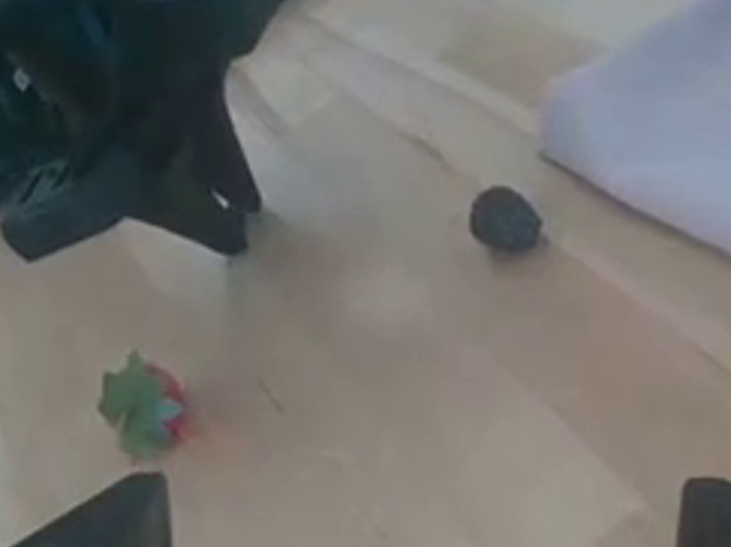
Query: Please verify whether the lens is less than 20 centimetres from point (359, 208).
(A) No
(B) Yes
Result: (A) No
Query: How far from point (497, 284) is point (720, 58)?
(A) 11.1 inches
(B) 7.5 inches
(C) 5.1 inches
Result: (C) 5.1 inches
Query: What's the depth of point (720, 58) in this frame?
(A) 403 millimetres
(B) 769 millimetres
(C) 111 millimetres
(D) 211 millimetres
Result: (A) 403 millimetres
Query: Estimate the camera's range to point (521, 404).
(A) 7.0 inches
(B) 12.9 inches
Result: (B) 12.9 inches
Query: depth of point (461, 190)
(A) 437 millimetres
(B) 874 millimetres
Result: (A) 437 millimetres
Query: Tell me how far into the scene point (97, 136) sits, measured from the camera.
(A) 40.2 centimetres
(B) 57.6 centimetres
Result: (A) 40.2 centimetres
